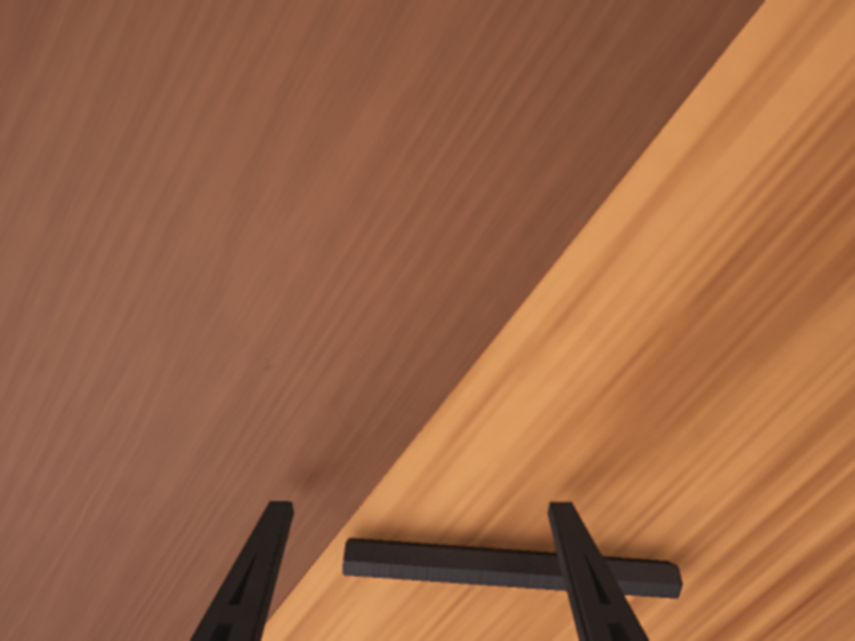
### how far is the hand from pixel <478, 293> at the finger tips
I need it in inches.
approximately 2.1 in

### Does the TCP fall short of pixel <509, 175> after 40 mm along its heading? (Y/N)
N

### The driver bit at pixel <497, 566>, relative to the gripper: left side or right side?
right

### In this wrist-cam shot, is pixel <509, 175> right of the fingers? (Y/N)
Y

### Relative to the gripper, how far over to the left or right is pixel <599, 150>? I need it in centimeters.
right: 3.5 cm

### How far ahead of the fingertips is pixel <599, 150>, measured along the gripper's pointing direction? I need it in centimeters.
approximately 2.1 cm

